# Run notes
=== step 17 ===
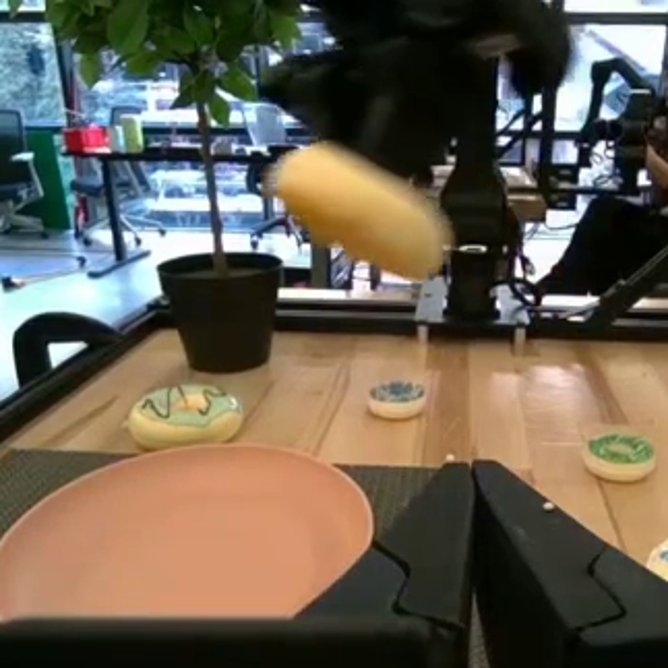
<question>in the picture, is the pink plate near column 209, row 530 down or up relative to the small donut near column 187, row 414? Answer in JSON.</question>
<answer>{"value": "down"}</answer>
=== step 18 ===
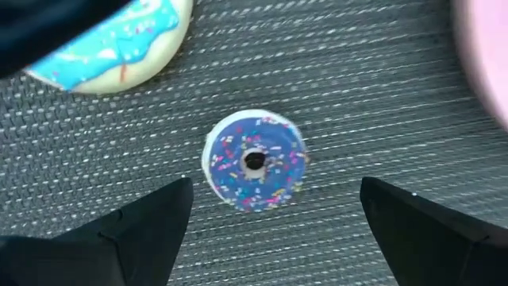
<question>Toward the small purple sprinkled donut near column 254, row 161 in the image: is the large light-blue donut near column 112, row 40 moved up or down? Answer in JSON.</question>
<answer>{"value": "down"}</answer>
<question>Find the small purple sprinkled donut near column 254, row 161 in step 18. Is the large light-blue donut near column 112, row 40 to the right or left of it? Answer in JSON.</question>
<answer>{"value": "left"}</answer>
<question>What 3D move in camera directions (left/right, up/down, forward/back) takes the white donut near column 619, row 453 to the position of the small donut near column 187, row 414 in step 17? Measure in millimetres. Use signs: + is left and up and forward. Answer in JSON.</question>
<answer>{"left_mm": 310, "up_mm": 26, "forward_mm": 21}</answer>
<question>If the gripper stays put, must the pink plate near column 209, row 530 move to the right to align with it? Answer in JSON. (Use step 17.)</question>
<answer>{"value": true}</answer>
